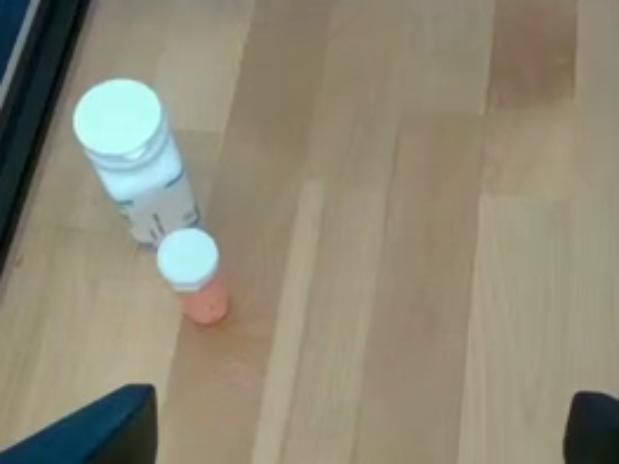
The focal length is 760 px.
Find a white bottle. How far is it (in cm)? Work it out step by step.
Pixel: (125, 135)
Edges: (101, 178), (175, 141)
Size in pixels = sqrt((175 - 101)^2 + (178 - 141)^2) = 83 px
Physical size ≈ 3.7 cm
Depth = focal length * physical size / size in pixels = 760 * 3.7 / 83 = 33.9 cm
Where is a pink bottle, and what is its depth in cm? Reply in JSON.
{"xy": [187, 248], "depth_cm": 32.9}
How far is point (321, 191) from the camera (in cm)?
40.7
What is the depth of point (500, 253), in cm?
38.9
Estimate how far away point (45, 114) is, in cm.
42.8
